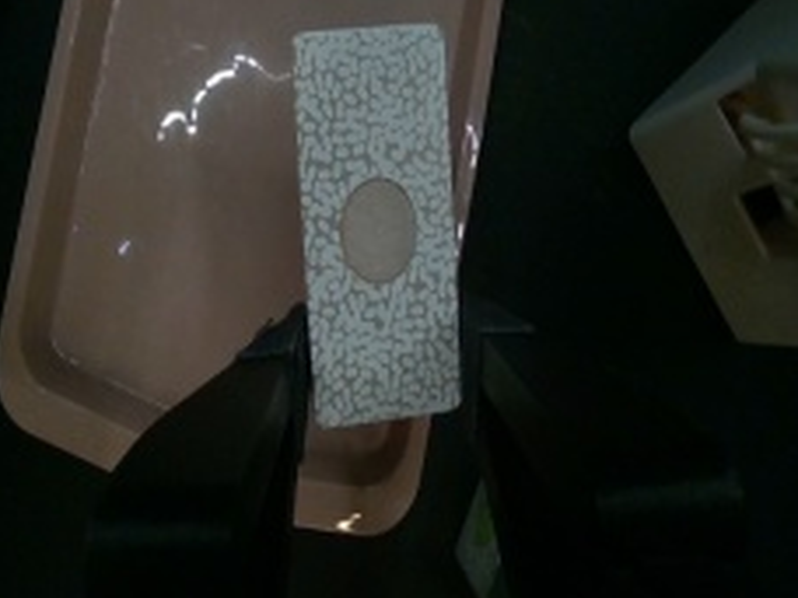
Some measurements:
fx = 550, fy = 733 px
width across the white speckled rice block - 3.3 centimeters
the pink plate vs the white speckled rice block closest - the white speckled rice block
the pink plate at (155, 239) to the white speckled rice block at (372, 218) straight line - 11.5 centimeters
